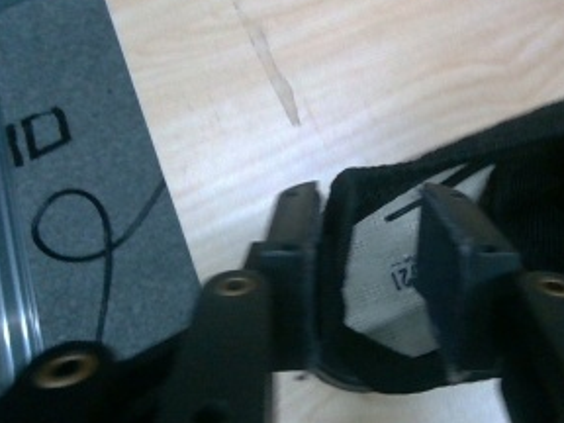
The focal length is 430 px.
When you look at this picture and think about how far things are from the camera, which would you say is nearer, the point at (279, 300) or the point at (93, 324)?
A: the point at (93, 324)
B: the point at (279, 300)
B
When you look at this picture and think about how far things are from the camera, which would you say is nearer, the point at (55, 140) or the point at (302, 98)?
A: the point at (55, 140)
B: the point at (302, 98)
B
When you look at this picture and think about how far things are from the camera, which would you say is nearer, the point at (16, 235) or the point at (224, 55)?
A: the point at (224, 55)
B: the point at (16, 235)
A
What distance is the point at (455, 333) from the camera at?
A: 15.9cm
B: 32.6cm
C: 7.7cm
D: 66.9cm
C
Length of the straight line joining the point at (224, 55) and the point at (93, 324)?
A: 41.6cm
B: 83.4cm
B
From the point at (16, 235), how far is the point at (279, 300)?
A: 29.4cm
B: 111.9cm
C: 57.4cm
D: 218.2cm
B
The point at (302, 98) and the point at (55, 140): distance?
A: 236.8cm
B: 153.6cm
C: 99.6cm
C
